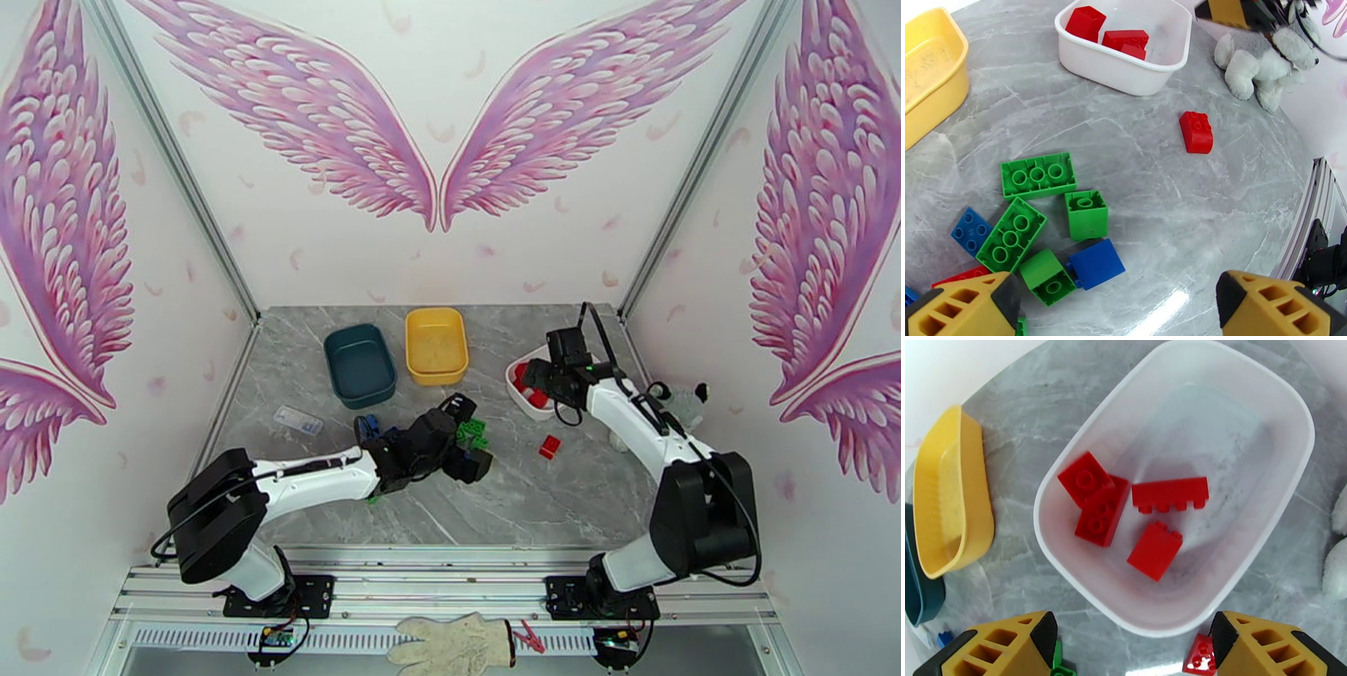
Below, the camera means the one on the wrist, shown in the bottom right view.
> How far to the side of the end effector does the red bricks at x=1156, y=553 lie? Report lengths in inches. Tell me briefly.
Approximately 0.7 inches right.
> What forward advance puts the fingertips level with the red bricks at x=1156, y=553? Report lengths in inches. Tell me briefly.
Close to 3.6 inches.
